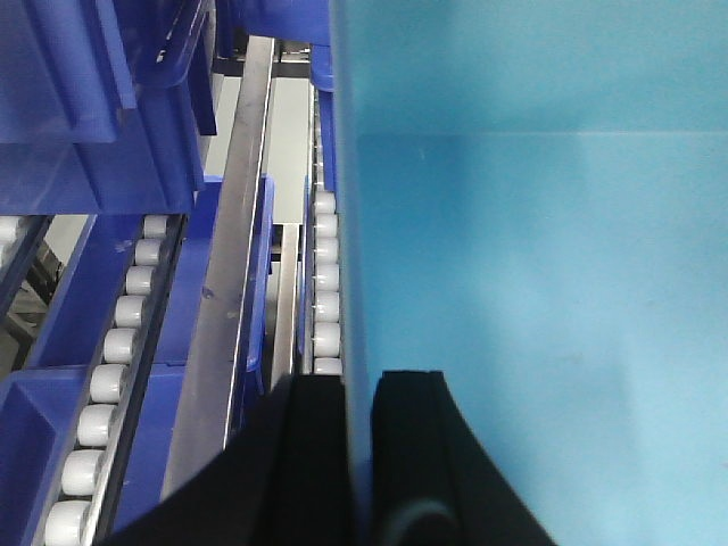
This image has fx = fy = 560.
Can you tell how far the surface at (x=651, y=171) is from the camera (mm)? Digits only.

230

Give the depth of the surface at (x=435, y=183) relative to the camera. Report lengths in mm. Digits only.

231

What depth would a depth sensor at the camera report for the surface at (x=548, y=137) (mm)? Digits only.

240

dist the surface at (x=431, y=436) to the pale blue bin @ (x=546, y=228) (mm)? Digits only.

145

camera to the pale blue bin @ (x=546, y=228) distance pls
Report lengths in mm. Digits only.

216

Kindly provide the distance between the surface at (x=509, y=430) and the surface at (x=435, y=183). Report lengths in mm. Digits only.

99

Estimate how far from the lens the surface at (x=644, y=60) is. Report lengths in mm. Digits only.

221

